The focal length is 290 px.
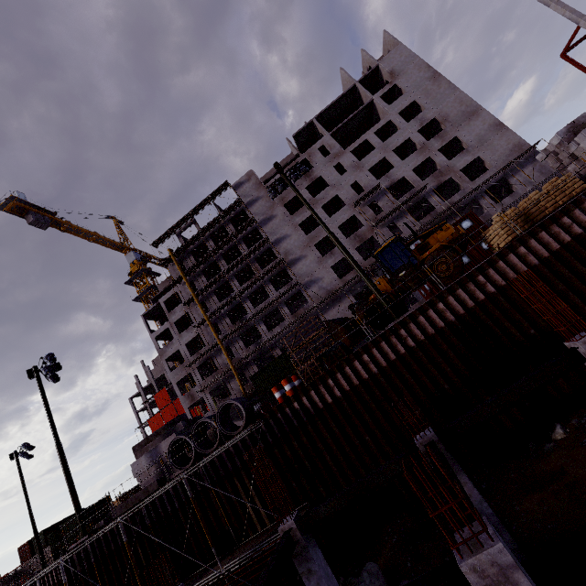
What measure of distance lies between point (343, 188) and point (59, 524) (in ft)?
213

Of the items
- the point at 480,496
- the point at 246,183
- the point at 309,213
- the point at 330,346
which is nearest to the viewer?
the point at 480,496

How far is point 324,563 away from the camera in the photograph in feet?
29.1

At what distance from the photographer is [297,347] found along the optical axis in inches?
603

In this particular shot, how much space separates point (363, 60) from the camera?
149ft

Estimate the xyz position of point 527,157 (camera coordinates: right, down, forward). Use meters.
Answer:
(27.90, -16.16, 34.81)

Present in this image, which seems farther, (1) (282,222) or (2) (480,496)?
(1) (282,222)

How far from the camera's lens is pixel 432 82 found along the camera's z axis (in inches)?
1569

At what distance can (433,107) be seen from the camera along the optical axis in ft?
129

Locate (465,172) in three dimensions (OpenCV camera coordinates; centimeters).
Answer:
(2376, -1658, 4034)

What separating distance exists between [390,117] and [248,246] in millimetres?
27674

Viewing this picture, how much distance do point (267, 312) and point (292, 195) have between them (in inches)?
689

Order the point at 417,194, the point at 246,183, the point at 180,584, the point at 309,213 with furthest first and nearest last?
1. the point at 246,183
2. the point at 309,213
3. the point at 417,194
4. the point at 180,584

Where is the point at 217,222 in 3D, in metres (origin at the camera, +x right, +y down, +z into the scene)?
(-11.70, -10.85, 45.38)

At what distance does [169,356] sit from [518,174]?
52.1m

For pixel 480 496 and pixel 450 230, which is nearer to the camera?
pixel 480 496

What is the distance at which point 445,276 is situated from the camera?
1509cm

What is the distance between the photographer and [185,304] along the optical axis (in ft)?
143

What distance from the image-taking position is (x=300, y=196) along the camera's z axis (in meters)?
16.6

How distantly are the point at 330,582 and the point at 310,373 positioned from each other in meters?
7.60

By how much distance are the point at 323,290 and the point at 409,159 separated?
20778mm

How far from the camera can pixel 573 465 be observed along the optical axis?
29.0ft
